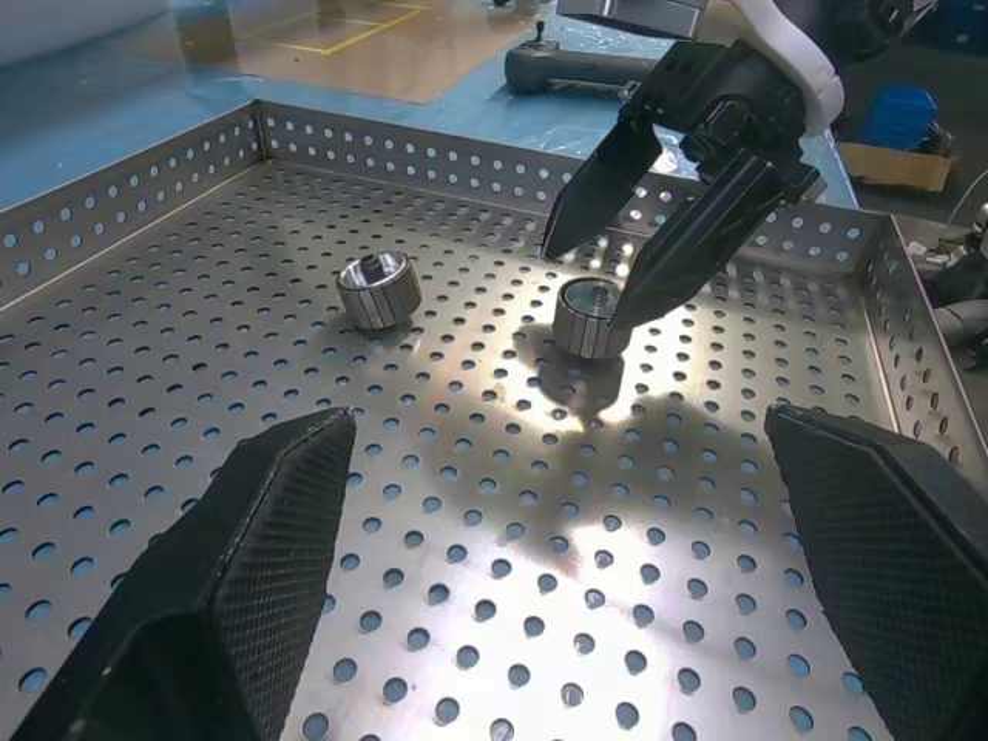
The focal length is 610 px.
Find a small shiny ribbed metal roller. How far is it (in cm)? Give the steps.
Pixel: (378, 289)
Edges: (343, 304), (415, 277)
Span in the image = √((415 - 343)² + (304 - 277)²) = 77 px
Actual span ≈ 3.4 cm
Depth = focal length × actual span / span in the image = 610 × 3.4 / 77 = 26.9 cm
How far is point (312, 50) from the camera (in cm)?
66.3
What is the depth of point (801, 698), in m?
0.161
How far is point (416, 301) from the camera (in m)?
0.274
